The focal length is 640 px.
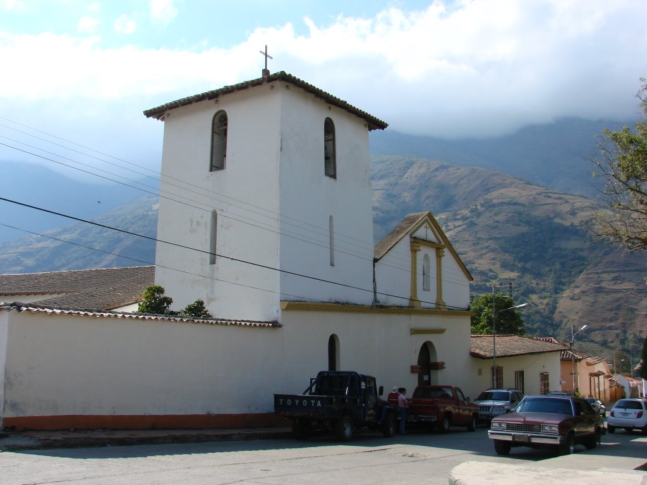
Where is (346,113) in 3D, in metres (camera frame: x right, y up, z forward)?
(0.89, 5.01, 24.86)

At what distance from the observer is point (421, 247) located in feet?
95.8

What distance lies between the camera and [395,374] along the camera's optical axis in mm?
25547

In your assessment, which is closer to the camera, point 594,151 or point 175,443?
point 175,443

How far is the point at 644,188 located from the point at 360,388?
9855 mm

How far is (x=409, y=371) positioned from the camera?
86.9 ft

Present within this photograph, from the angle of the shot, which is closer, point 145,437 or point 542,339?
point 145,437

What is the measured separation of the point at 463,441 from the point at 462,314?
13037mm

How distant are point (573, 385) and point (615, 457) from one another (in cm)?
3636

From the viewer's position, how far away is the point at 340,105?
24016 millimetres

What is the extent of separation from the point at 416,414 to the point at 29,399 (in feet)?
39.6

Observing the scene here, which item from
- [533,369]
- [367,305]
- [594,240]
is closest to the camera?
[594,240]

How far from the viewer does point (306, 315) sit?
21125 millimetres

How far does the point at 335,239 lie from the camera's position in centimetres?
2350

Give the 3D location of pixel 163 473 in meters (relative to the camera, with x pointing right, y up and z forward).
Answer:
(-2.45, -3.55, 9.85)

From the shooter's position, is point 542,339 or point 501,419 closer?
point 501,419

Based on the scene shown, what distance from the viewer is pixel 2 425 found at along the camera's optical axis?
41.5 ft

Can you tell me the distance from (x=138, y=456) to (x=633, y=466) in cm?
938

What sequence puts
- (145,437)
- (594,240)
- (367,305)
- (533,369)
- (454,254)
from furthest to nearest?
(533,369), (454,254), (367,305), (594,240), (145,437)

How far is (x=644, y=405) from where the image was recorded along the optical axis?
23.5 m

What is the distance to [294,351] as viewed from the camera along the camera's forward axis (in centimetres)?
2048

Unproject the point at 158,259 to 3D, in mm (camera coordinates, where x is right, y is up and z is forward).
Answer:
(-6057, -639, 23609)

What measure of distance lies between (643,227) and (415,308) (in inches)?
430
